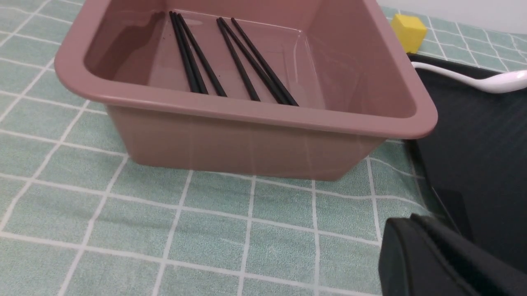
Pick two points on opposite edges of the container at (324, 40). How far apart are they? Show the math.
Actual size ≈ 22.1 cm
Opposite edges: (70, 90), (425, 90)
Size in the image = 425 - 70 = 355 px
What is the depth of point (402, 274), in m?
0.092
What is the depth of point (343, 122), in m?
0.214
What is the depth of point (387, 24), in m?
0.319
